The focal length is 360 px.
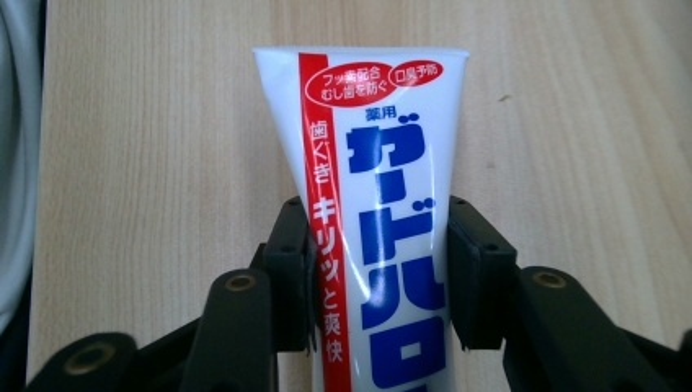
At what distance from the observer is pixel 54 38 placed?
12.9 centimetres

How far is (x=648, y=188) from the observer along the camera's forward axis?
0.130 m

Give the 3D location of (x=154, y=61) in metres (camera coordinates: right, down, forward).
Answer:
(-0.070, -0.049, 0.129)

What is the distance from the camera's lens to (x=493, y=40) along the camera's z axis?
0.136m

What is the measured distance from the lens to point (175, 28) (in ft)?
0.431

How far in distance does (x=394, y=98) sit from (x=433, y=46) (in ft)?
0.242

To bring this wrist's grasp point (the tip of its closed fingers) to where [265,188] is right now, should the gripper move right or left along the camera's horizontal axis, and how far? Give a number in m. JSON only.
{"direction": "left", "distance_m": 0.037}

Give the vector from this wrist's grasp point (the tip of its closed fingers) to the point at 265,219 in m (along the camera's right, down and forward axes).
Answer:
(-0.036, 0.002, 0.010)

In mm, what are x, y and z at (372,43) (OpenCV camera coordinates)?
(10, -57, 133)

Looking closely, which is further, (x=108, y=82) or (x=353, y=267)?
(x=108, y=82)

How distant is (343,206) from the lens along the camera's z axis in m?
0.077

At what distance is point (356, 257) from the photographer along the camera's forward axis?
0.253ft

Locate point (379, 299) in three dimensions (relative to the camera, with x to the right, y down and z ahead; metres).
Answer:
(0.007, 0.023, 0.077)

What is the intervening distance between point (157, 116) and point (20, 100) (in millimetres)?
56

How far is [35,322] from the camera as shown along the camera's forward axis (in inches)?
4.54

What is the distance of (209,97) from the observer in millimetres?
128

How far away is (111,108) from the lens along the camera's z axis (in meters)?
0.126

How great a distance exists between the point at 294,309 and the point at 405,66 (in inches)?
2.18

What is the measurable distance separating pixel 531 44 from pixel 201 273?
0.148 meters

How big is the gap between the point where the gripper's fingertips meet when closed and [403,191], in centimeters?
3.6

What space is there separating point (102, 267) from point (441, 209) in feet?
0.367

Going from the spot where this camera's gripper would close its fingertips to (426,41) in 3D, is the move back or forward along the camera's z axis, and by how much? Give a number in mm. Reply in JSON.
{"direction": "forward", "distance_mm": 23}

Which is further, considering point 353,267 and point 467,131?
point 467,131

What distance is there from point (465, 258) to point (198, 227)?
0.292 ft

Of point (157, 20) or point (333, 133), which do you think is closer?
point (333, 133)
